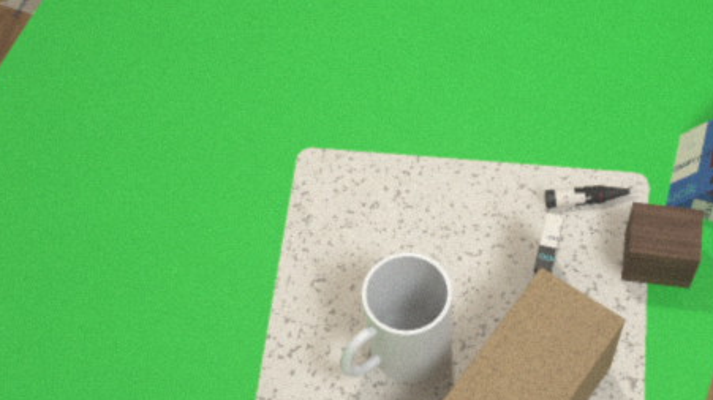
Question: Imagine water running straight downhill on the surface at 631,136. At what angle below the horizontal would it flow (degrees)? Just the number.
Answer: 0

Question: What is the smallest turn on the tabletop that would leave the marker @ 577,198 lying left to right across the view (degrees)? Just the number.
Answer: 4

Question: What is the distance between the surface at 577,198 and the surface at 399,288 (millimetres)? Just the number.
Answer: 200

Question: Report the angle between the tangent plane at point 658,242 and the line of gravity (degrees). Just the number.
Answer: 90

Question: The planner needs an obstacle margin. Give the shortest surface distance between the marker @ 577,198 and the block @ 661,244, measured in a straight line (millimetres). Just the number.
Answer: 32

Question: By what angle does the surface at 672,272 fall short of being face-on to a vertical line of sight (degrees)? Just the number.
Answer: 90

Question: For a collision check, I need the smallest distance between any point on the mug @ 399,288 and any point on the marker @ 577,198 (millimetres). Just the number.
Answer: 149

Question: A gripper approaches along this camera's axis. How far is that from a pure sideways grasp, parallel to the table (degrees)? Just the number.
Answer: 61

